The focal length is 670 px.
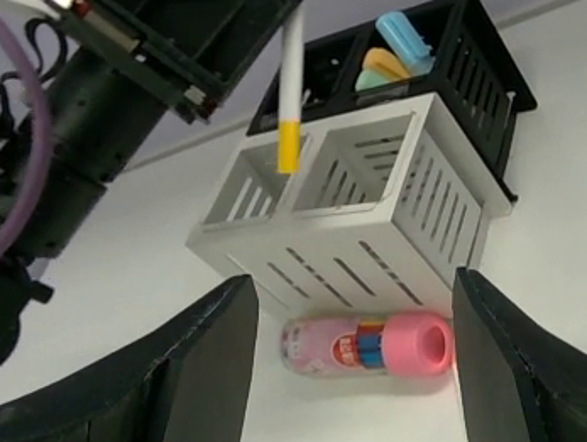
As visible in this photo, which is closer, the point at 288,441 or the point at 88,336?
the point at 288,441

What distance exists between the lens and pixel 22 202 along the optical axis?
33.0 centimetres

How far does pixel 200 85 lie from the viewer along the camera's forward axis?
35.1cm

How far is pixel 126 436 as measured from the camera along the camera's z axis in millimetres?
75

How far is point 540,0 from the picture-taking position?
663 mm

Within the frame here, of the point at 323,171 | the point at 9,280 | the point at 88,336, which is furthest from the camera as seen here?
the point at 88,336

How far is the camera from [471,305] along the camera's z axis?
11.8 cm

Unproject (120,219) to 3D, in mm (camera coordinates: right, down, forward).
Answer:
(-225, -3, 921)

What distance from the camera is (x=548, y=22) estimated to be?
0.608 metres

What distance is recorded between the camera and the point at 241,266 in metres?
0.499

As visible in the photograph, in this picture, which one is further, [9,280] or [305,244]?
[305,244]

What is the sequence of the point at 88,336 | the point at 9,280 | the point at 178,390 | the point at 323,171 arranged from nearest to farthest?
the point at 178,390, the point at 9,280, the point at 323,171, the point at 88,336

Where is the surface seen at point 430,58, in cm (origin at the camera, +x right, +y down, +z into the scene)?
(10.3, -12.2, 49.2)

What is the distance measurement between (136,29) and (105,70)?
26 millimetres

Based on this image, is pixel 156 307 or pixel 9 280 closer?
pixel 9 280

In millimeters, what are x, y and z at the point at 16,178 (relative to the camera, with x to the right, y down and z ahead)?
(-136, -21, 348)

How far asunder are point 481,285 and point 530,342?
3.3cm

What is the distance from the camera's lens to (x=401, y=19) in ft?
1.619

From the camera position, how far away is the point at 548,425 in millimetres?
68

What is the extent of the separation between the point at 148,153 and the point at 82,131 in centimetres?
66.8

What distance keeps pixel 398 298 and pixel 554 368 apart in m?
0.368

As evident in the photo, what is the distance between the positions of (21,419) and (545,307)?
0.405 metres

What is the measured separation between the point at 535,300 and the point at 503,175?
121 millimetres
